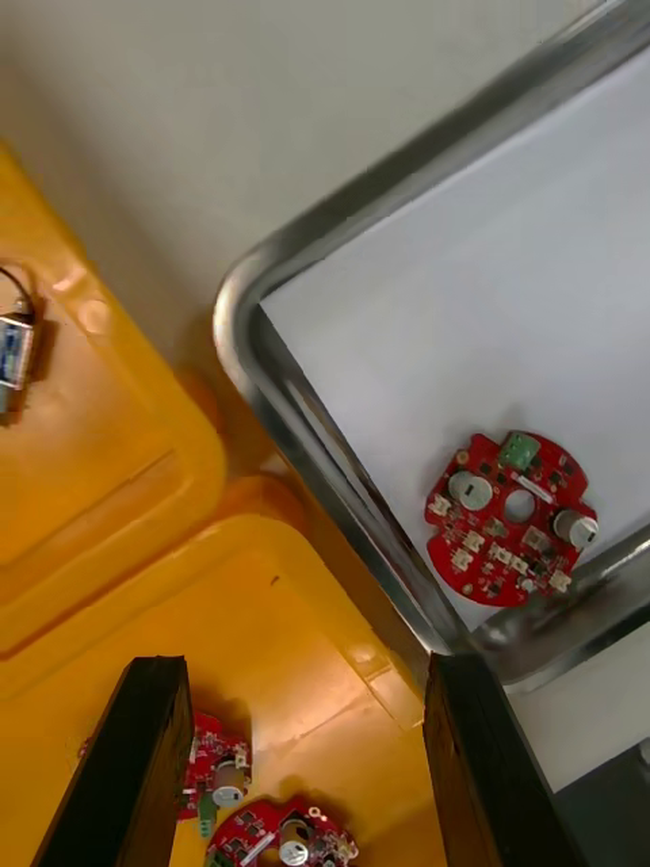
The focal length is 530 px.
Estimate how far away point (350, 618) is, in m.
0.21
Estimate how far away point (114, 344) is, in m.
0.18
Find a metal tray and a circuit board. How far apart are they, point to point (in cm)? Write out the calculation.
Metal tray: pixel (608, 598), depth ≈ 27.7 cm
Circuit board: pixel (507, 524), depth ≈ 27.1 cm
Offset across the image ≈ 6.9 cm
Depth offset = 27.7 − 27.1 = 0.6 cm
Straight-line distance = √(offset across the image² + depth offset²) = √(6.9² + 0.6²) = 6.9 cm
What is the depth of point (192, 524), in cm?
20.0
